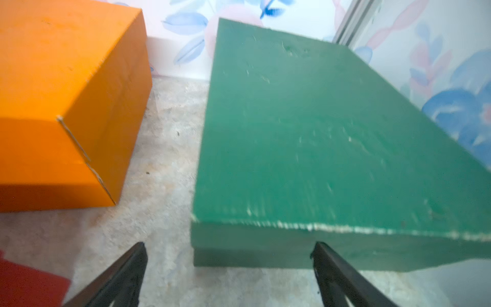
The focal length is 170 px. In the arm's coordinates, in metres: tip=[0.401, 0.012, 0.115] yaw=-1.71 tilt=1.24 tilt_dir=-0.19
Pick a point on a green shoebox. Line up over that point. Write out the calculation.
Green shoebox: at (332, 138)
Spot straight below the gripper: (217, 286)
Offset right in the picture ≈ 0.076 m
Offset up in the picture ≈ 0.077 m
Picture right, in the arm's axes = (cos(yaw), sin(yaw)) = (cos(-1.71), sin(-1.71)) = (-0.139, -0.990)
Picture up, in the arm's axes = (-sin(yaw), cos(yaw)) = (0.990, -0.139)
Move = offset right × picture right + offset up × picture up = 0.076 × (-0.139, -0.990) + 0.077 × (0.990, -0.139) = (0.066, -0.086) m
New position = tip + move = (0.401, 0.012) + (0.066, -0.086) = (0.467, -0.074) m
Distance to move = √(0.066² + (-0.086)²) = 0.108 m
Lined up before moving (within 0.02 m)? 0.108 ≥ 0.02, so no
